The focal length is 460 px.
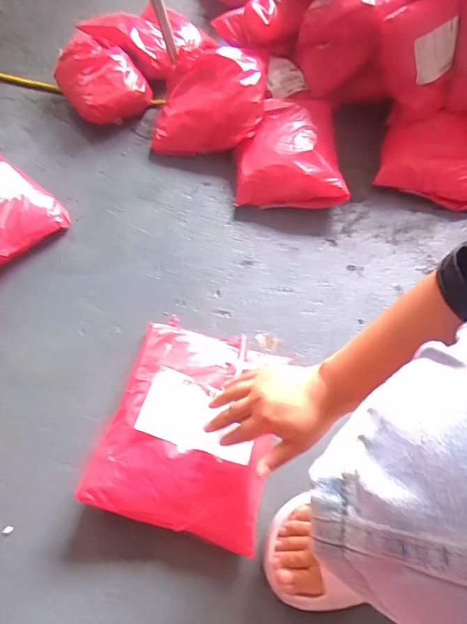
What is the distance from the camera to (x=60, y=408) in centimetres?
55.4

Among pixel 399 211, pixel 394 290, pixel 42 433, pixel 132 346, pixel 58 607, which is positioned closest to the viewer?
pixel 58 607

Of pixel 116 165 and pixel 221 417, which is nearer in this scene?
pixel 221 417

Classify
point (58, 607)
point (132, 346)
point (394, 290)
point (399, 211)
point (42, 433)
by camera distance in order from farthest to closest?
point (399, 211) > point (394, 290) > point (132, 346) > point (42, 433) > point (58, 607)

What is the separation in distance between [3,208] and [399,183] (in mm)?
624

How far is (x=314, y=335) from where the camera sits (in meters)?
0.639

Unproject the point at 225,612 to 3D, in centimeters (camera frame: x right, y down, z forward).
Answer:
(-0.8, 31.0, 47.3)

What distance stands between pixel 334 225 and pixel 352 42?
31.5 cm

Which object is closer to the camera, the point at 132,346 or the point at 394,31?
the point at 132,346

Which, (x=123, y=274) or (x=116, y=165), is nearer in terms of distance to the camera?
(x=123, y=274)

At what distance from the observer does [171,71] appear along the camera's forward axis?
33.65 inches

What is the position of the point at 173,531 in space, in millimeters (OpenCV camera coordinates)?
(-64, 232, 485)

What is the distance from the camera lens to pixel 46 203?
27.19 inches

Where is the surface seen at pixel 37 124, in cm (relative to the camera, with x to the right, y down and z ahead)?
(-35.3, -33.6, 82.2)

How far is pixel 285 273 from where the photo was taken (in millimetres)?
688

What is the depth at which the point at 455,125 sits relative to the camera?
841 millimetres

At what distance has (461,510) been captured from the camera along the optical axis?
0.140 meters

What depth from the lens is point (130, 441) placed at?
499 millimetres

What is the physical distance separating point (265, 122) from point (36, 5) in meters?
0.665

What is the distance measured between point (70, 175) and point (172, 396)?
45.0 cm

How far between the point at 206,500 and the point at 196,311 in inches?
10.15

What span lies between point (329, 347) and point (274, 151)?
1.086ft

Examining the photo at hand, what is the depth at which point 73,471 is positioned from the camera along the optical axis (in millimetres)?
529
